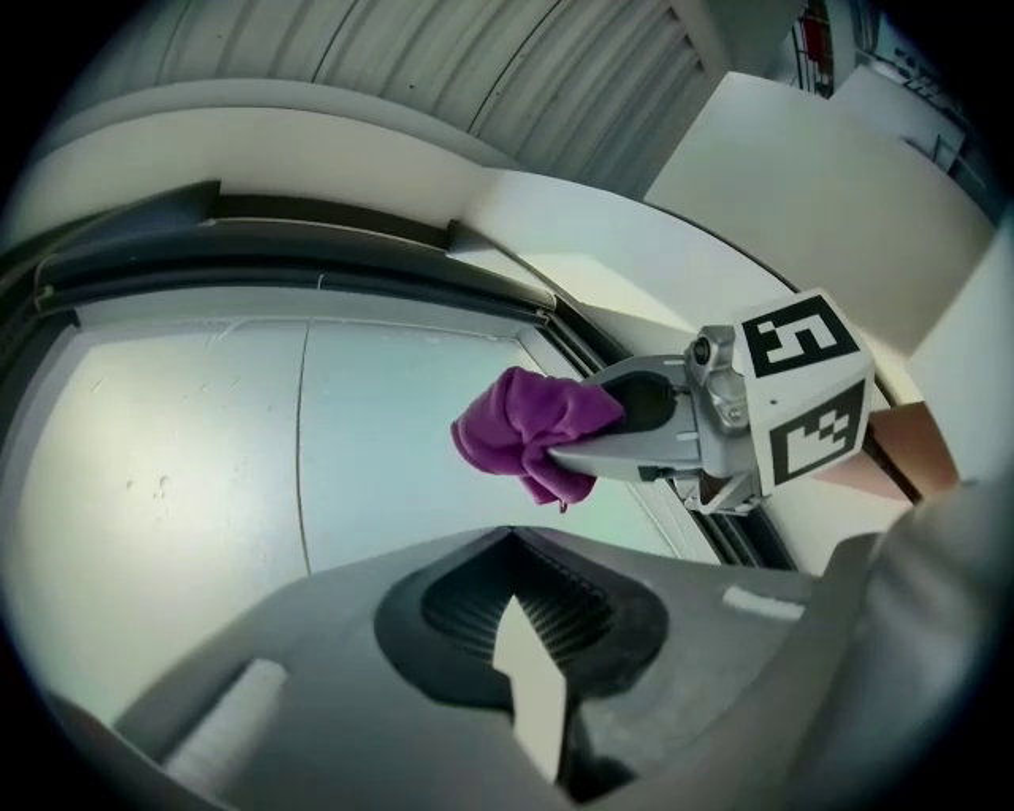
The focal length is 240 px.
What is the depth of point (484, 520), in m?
0.20
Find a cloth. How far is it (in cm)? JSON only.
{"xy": [531, 431], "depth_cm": 15.1}
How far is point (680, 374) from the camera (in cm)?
14.6
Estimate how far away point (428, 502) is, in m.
0.19
